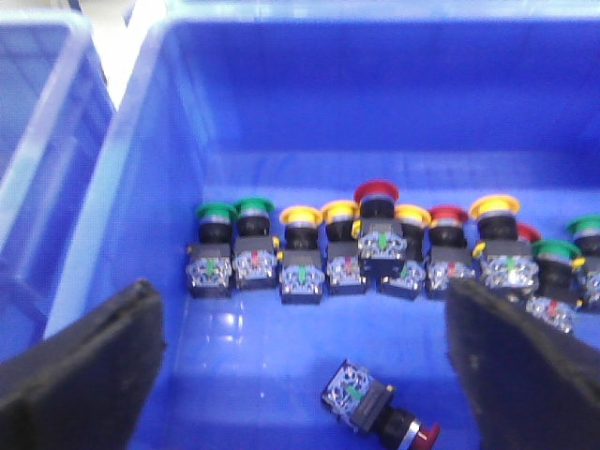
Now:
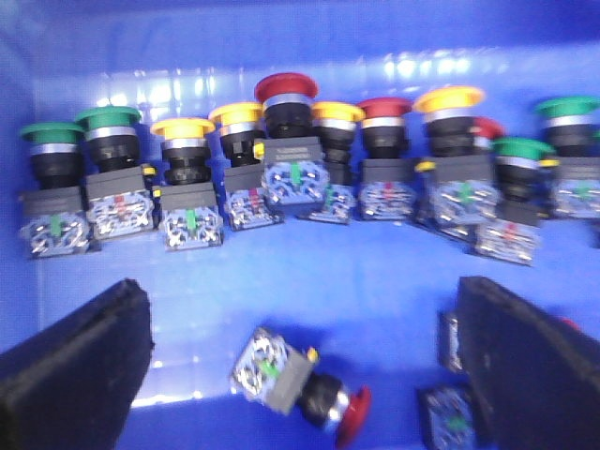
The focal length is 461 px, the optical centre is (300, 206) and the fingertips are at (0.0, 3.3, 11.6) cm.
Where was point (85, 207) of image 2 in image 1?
[232, 258]
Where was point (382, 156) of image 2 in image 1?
[446, 245]
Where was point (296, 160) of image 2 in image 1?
[384, 231]
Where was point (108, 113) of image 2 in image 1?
[253, 201]
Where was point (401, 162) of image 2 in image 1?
[461, 250]
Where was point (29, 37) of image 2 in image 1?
[208, 159]
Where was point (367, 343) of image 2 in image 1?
[435, 397]
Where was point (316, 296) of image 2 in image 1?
[391, 353]
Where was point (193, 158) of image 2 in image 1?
[307, 235]
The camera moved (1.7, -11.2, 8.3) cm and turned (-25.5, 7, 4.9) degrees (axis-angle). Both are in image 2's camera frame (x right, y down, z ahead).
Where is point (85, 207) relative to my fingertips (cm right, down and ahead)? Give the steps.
In image 1: (232, 258)
Lens distortion: small
With the camera's turn undone = (232, 258) rotated by (25.5, -7, -4.9) degrees = (163, 54)
Shift in y = 54 - 207 = -153 px
Pixels from centre = 54 - 206 = -152 px
Depth = (focal length · move down - pixels from centre · move ahead) / shift = (461 · (-11.2) - (-152) · 8.3) / (-153) = (-5163.2 - (-1261.6)) / (-153) = -3901.6 / (-153) = 25.5 cm
Right of the camera = (x - centre x) · depth / focal length = (85 - 300) · 25.5 / 461 = -11.9 cm
Down from the camera = (y - centre y) · depth / focal length = (207 - 206) · 25.5 / 461 = 0.1 cm
Offset = (right, down, depth) - fingertips = (-11.9, 0.1, 25.5) - (0.0, 3.3, 11.6) = (-11.9, -3.2, 13.9) cm
If I closed now, would that point be between the fingertips? no
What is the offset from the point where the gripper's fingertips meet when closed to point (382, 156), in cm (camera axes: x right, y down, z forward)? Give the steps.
In image 1: (446, 245)
Lens distortion: small
With the camera's turn undone = (446, 245) rotated by (25.5, -7, -4.9) degrees = (387, 23)
Shift in y = 23 - 156 = -133 px
Pixels from centre = 23 - 206 = -183 px
Depth = (focal length · move down - pixels from centre · move ahead) / shift = (461 · (-11.2) - (-183) · 8.3) / (-133) = (-5163.2 - (-1518.9)) / (-133) = -3644.3 / (-133) = 27.4 cm
Right of the camera = (x - centre x) · depth / focal length = (382 - 300) · 27.4 / 461 = 4.9 cm
Down from the camera = (y - centre y) · depth / focal length = (156 - 206) · 27.4 / 461 = -3.0 cm
Offset = (right, down, depth) - fingertips = (4.9, -3.0, 27.4) - (0.0, 3.3, 11.6) = (4.9, -6.3, 15.8) cm
If I closed now, would that point be between the fingertips? no
